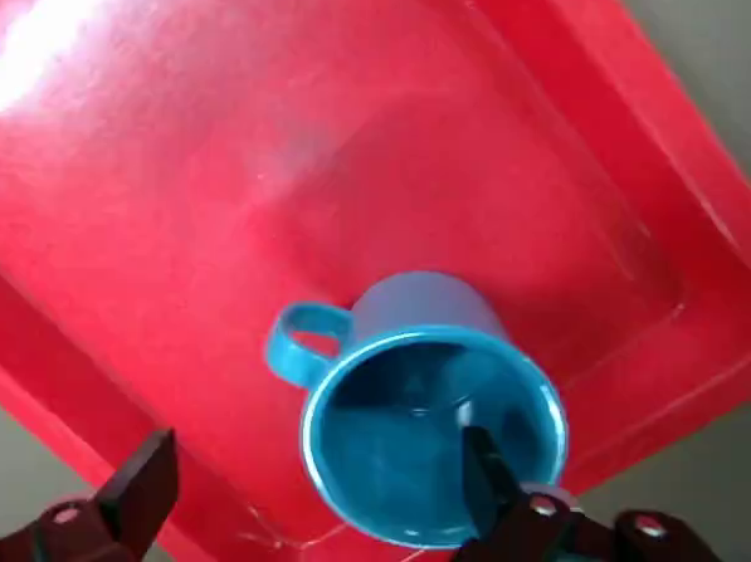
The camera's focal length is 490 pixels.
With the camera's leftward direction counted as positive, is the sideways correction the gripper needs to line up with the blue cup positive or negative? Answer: Negative.
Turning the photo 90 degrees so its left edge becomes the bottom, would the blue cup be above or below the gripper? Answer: Above.
